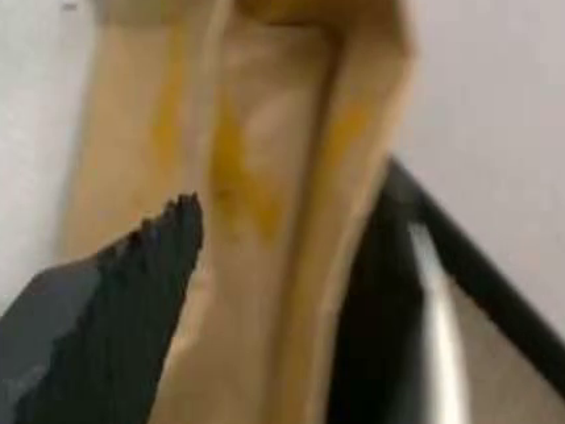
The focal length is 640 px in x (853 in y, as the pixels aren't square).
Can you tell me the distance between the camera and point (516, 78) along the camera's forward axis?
0.73m

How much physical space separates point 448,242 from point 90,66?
0.66 meters

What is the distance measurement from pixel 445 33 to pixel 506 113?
4.30 inches

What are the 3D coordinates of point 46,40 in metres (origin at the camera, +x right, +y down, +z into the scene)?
(-0.075, -0.042, 0.231)

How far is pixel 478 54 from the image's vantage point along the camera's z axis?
29.81 inches

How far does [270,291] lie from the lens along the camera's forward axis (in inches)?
8.77

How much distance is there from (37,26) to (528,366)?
0.70m

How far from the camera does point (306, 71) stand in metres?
0.22

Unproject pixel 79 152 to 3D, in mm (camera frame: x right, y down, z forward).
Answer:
(-67, -15, 240)

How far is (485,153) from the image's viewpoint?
77.7cm

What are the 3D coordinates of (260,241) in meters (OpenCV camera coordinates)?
(-0.006, 0.008, 0.223)

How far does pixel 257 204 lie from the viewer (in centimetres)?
22.3

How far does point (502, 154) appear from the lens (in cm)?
76.1

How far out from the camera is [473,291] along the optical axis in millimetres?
819

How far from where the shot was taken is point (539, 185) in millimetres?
731

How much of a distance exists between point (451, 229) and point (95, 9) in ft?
2.18

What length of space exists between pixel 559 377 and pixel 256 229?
0.65m
